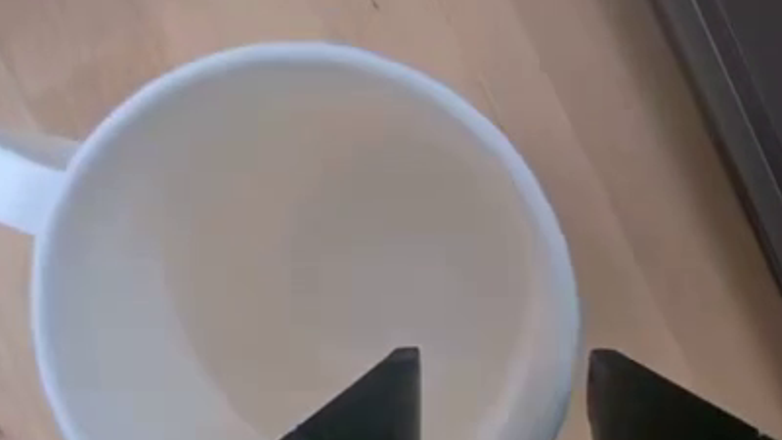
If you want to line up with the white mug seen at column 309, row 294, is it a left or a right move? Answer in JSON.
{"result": "left"}

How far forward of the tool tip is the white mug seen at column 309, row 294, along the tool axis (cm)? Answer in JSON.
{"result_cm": 7.1}

